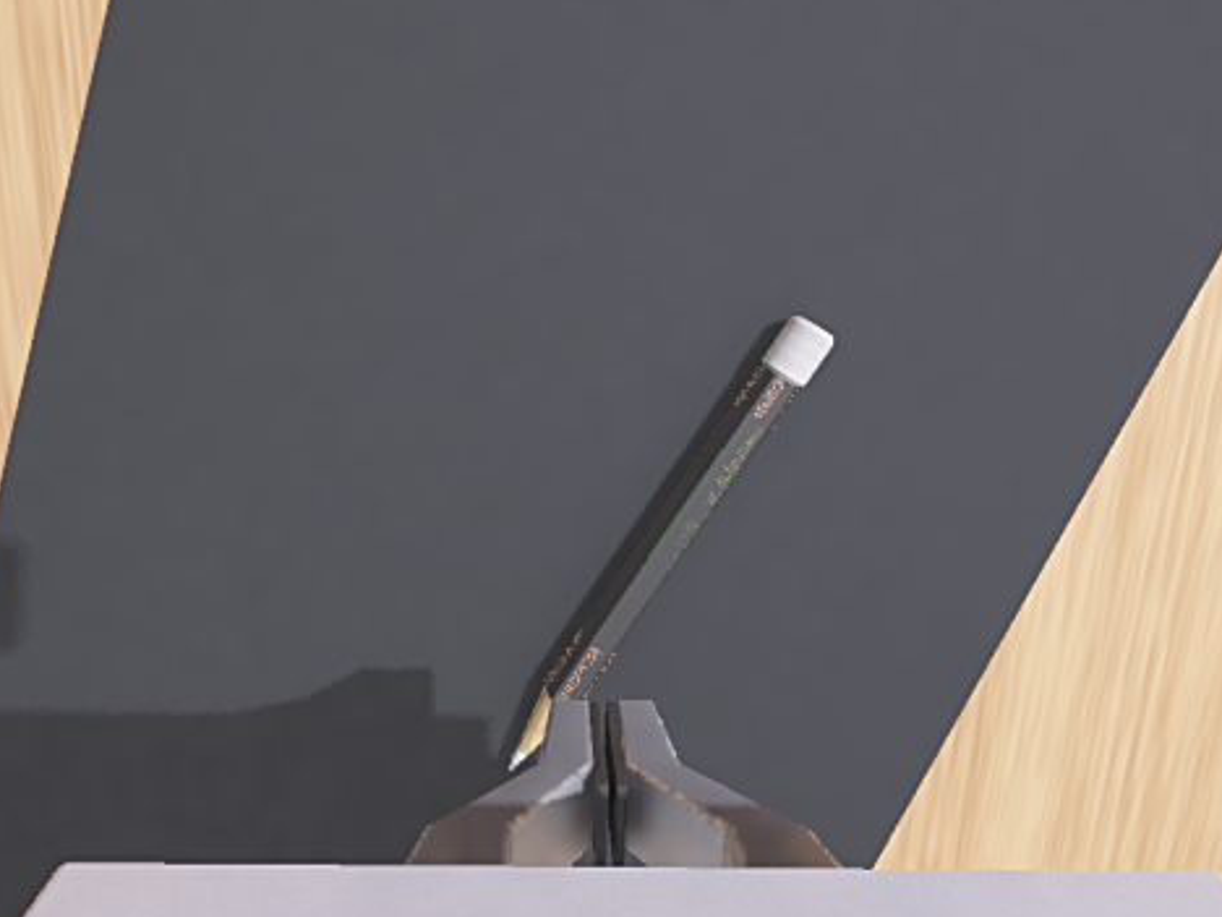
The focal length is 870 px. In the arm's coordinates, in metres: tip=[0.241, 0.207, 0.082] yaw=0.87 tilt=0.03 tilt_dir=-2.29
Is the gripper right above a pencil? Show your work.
Pencil: pixel (682, 518)
Spot straight below the gripper: (591, 581)
Gap right in the picture: about 0.018 m
Gap up in the picture: about 0.019 m
Picture right, in the arm's axes = (cos(yaw), sin(yaw)) = (cos(0.87), sin(0.87)) = (0.645, 0.764)
Picture up, in the arm's axes = (-sin(yaw), cos(yaw)) = (-0.764, 0.645)
Move = gap right * picture right + gap up * picture up = 0.018 * (0.645, 0.764) + 0.019 * (-0.764, 0.645) = (-0.003, 0.026) m
Goal = tip + move = (0.241, 0.207) + (-0.003, 0.026) = (0.238, 0.233) m
Length of the move = sqrt((-0.003)^2 + 0.026^2) = 0.026 m
Lined up (within 0.02 m)? 0.026 >= 0.02, so no
